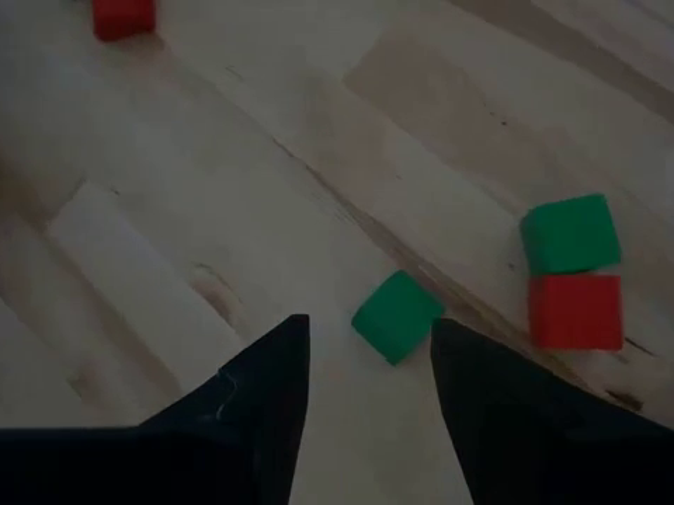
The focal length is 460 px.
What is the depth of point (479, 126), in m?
0.234
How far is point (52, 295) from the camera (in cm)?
27.4
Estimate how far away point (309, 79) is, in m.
0.257
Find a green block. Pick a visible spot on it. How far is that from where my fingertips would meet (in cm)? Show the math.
Where the fingertips would meet: at (376, 332), depth ≈ 10.9 cm
Green block: at (398, 316), depth ≈ 21.3 cm
Ahead = object depth − fingertip depth = 21.3 − 10.9 = 10.4 cm
Right of the fingertips ≈ 2.0 cm
Down from the fingertips ≈ 1.0 cm
Total distance = √(ahead² + right² + down²) = √(10.4² + 2.0² + 1.0²) = 10.6 cm
